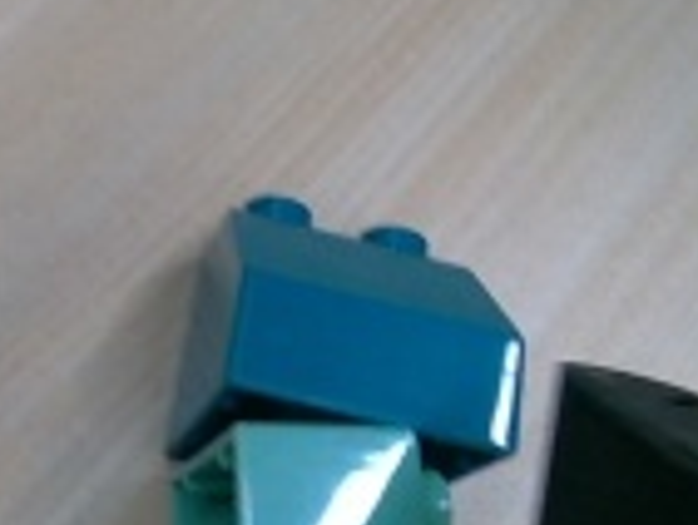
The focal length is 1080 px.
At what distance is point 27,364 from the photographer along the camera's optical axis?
0.442 ft

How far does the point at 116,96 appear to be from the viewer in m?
0.155

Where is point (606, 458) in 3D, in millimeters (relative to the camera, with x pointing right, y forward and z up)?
(20, 95, -16)

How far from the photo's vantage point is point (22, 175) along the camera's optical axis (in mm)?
145

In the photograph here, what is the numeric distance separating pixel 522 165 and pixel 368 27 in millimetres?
31

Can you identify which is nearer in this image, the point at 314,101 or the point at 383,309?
the point at 383,309

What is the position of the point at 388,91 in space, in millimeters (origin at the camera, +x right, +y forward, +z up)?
(5, 171, 25)

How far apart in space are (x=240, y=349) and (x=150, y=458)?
3.2cm

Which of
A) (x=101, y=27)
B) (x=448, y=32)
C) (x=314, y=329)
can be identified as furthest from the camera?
(x=448, y=32)

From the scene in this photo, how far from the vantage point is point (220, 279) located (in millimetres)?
128

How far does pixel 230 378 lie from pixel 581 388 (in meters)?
0.033

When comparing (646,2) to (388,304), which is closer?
(388,304)

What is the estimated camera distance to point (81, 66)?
0.509ft

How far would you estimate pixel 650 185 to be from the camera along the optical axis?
0.180 m

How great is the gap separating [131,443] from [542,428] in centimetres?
5.8

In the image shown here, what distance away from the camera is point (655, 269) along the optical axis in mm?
174

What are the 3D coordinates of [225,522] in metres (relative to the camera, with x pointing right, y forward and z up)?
(-0.013, 0.113, -0.028)

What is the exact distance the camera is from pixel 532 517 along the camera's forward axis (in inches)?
5.94

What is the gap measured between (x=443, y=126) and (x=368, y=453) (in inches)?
2.89

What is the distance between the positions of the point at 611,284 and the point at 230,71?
6.3 cm

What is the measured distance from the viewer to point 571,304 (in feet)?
0.547

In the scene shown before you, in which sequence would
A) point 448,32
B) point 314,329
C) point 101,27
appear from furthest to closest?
point 448,32 > point 101,27 > point 314,329

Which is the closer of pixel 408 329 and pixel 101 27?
pixel 408 329
